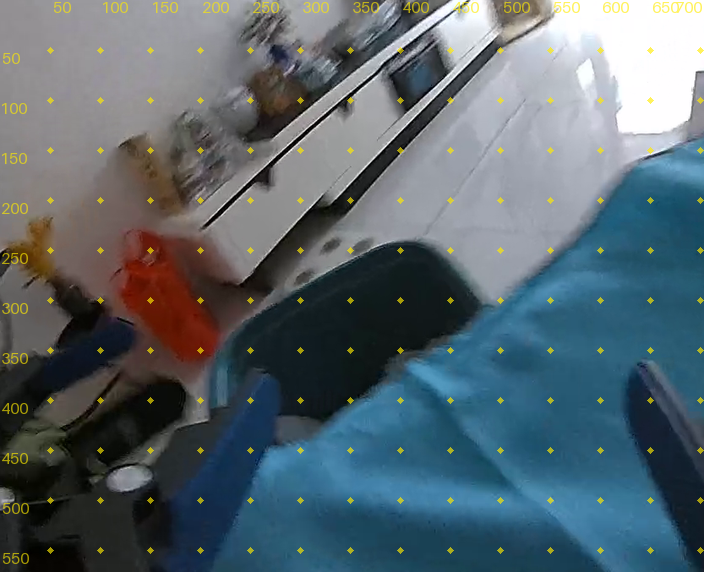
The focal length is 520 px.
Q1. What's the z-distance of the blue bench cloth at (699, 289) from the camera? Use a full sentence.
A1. The blue bench cloth at (699, 289) has a depth from the camera of 180 millimetres.

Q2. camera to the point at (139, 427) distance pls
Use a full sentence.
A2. The point at (139, 427) is at a depth of 143 millimetres.

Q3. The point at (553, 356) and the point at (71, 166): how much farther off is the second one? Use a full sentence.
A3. Measured from the camera, the point at (71, 166) sits behind the point at (553, 356) by 1311 millimetres.

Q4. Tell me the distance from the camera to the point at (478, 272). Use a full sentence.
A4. The z-distance from the camera to the point at (478, 272) is 1383 millimetres.

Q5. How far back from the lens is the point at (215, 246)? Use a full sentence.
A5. From the viewpoint of this photo, the point at (215, 246) is 1571 millimetres away.

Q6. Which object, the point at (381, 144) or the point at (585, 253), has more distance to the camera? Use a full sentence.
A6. Of the point at (381, 144) and the point at (585, 253), the more distant from the viewpoint is the point at (381, 144).

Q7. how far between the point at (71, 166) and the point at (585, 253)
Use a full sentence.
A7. Between the point at (71, 166) and the point at (585, 253), the distance is 1695 millimetres.

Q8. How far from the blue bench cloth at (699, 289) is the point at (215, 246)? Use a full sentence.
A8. The blue bench cloth at (699, 289) lies at a distance from the point at (215, 246) of about 1507 millimetres.

